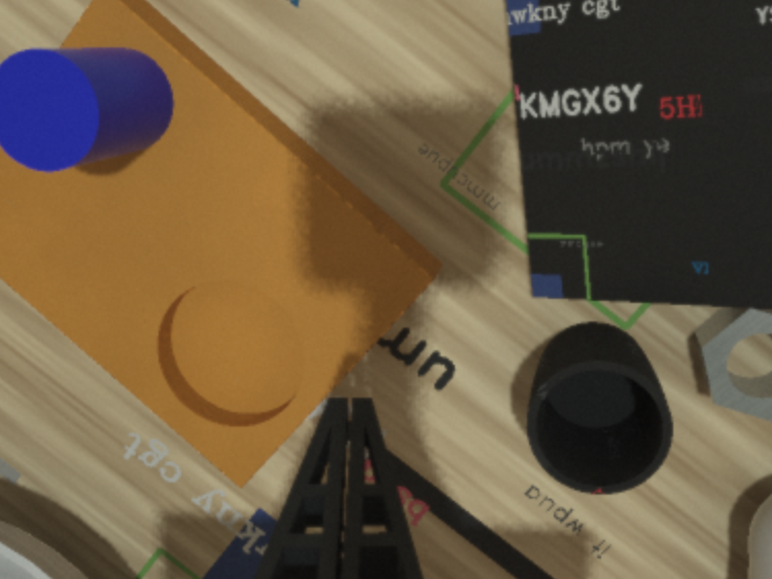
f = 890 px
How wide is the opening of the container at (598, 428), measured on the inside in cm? 2.8 cm.
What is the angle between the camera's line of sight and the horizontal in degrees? 71°.
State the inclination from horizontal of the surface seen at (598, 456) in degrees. 87°.
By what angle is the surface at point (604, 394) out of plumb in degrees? 90°.
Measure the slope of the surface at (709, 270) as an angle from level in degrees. 23°.
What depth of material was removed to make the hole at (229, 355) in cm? 0.9 cm.
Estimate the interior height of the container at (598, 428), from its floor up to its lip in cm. 2.9 cm.
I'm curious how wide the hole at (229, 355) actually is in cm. 4.0 cm.
